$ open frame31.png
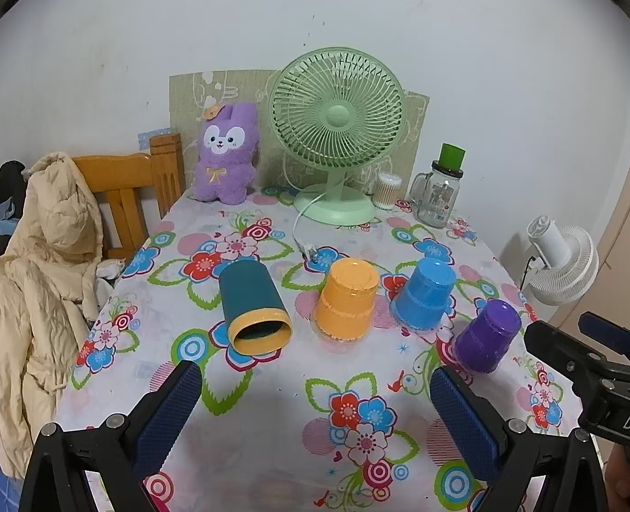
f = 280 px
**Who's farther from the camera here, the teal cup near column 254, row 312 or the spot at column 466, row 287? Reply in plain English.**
The spot at column 466, row 287, I'd say.

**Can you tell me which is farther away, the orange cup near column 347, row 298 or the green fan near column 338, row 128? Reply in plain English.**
The green fan sits farther back.

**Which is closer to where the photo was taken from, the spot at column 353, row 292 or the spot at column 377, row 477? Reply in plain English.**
The spot at column 377, row 477 is nearer the lens.

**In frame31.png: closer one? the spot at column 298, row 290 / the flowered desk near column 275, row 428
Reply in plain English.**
The flowered desk near column 275, row 428 is nearer the lens.

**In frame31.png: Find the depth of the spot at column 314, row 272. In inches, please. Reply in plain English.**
The camera is 16.1 inches from the spot at column 314, row 272.

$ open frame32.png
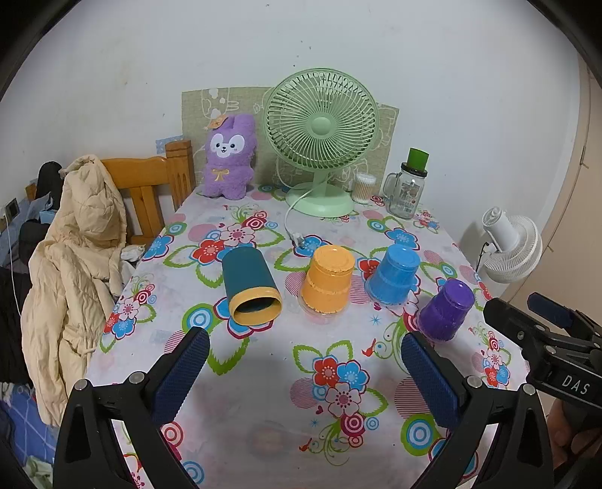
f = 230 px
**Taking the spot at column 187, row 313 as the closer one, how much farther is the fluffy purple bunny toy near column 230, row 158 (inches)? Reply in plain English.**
Looks like 8.1 inches.

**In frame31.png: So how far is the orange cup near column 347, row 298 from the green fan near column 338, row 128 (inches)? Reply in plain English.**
Roughly 10.4 inches in a straight line.

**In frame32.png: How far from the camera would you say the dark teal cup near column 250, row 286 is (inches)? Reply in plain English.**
10.7 inches from the camera.

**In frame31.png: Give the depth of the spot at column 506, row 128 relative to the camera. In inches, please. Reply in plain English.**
About 22.6 inches.

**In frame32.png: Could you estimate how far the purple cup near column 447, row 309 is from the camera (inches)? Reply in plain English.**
Close to 10.3 inches.

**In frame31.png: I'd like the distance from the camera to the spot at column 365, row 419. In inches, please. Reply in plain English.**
9.1 inches or so.

